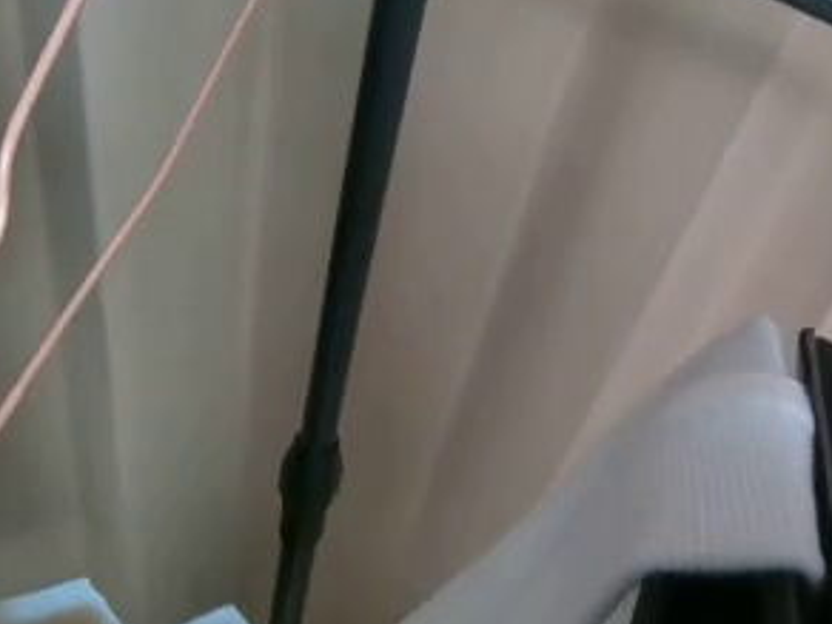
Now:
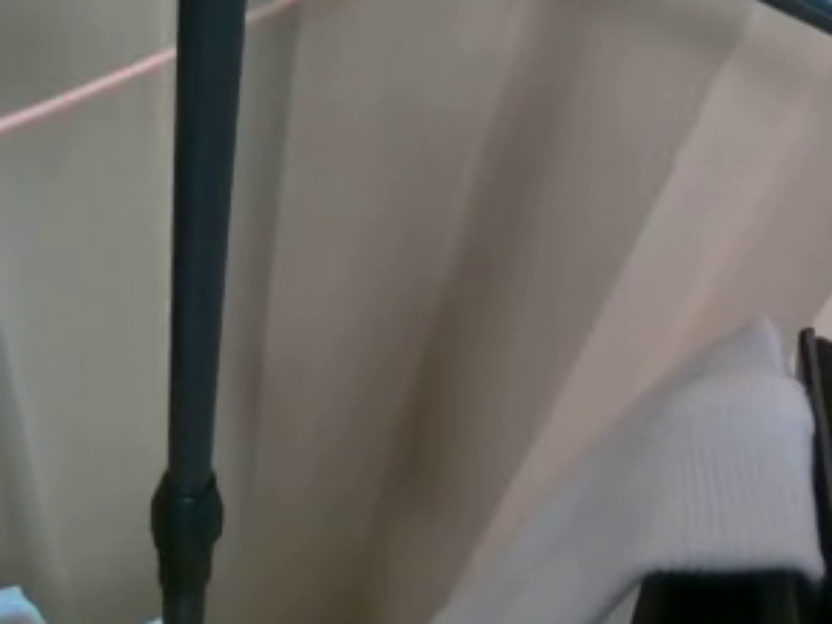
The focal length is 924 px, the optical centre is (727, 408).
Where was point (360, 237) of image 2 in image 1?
[430, 242]
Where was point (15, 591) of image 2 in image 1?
[84, 582]
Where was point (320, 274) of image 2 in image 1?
[394, 276]
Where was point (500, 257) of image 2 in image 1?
[553, 259]
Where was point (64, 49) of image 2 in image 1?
[182, 78]
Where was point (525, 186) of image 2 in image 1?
[578, 194]
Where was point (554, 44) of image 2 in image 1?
[608, 68]
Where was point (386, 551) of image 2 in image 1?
[434, 540]
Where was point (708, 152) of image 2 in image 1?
[743, 161]
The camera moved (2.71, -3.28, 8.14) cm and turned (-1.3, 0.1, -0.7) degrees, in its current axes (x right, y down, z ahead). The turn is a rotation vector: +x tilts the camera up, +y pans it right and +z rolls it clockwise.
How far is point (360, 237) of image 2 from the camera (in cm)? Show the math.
In image 1: (430, 242)
Lens distortion: small
Corrected for the turn = (430, 242) rotated by (1.3, -0.1, 0.7) degrees = (429, 217)
Disparity in x = 429 − 360 = 69 px
Pixels from centre = 429 − 727 = -298 px
Depth = (focal length × move right − pixels from centre × move ahead) ÷ disparity = (924 × 2.71 − (-298) × 8.14) ÷ 69 = (2504.04 − (-2425.72)) ÷ 69 = 4929.76 ÷ 69 = 71.4 cm
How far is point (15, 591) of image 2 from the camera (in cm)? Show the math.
In image 1: (84, 582)
Lens distortion: too large to triangulate
Depth ≈ 112.7 cm
